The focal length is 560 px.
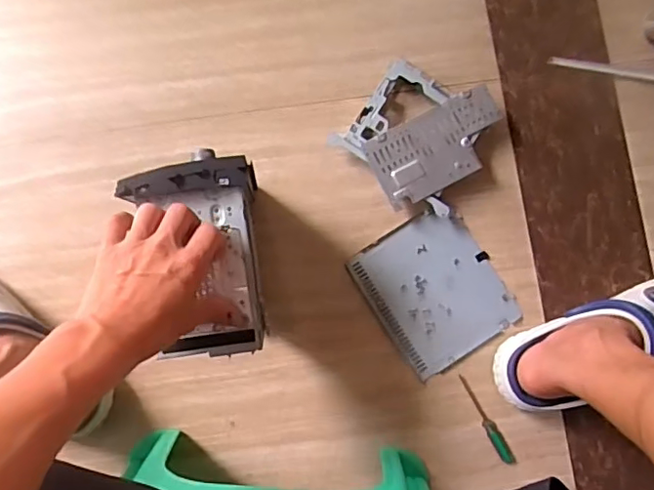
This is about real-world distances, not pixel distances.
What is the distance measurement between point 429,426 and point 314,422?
13.9 centimetres

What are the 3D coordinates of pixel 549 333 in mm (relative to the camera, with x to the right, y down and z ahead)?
(246, 98, 626)

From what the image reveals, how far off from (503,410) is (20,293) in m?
0.591

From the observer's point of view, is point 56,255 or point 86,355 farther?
point 56,255

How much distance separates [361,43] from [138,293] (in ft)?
1.491

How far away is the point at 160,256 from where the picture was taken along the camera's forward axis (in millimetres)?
436

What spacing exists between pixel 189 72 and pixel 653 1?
568 mm

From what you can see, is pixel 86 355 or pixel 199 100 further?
pixel 199 100

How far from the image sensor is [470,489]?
671mm

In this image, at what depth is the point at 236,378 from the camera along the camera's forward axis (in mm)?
681

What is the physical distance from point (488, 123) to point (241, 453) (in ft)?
1.614

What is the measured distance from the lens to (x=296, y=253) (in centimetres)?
69.9

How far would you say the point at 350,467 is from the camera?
2.194ft

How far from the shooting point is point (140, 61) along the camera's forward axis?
0.716 m

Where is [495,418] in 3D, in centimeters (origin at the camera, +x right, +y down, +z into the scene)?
(20.1, 20.7, 67.5)

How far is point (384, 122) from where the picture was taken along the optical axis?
26.64 inches

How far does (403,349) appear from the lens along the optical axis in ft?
2.244

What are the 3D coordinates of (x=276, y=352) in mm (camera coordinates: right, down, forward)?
(-61, 132, 689)

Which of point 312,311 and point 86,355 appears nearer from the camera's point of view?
point 86,355

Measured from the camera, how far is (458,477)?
0.674 m

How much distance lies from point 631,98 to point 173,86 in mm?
568
